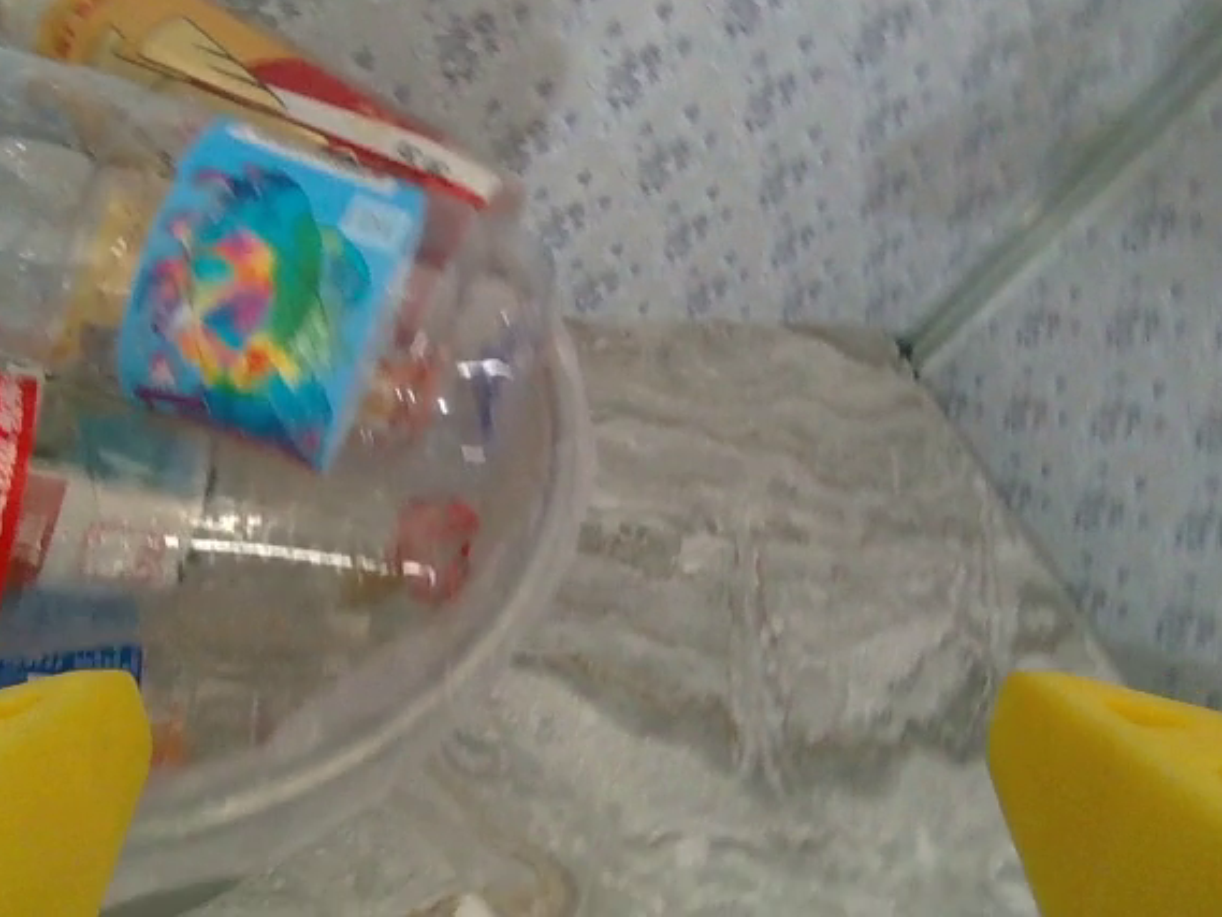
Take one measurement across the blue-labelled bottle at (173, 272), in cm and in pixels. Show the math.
Actual span ≈ 6.5 cm
Edge pixels: (131, 398), (225, 122)
Span in pixels = √((225 - 131)² + (398 - 122)²) = 292 px
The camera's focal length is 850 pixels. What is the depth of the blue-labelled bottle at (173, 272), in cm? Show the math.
Distance from the camera = focal length × actual span / span in pixels = 850 × 6.5 / 292 = 18.9 cm
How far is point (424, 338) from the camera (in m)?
0.188
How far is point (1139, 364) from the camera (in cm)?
74.7
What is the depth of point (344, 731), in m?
0.181
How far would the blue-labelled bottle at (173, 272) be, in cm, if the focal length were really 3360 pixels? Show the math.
Distance from the camera = focal length × actual span / span in pixels = 3360 × 6.5 / 292 = 74.8 cm
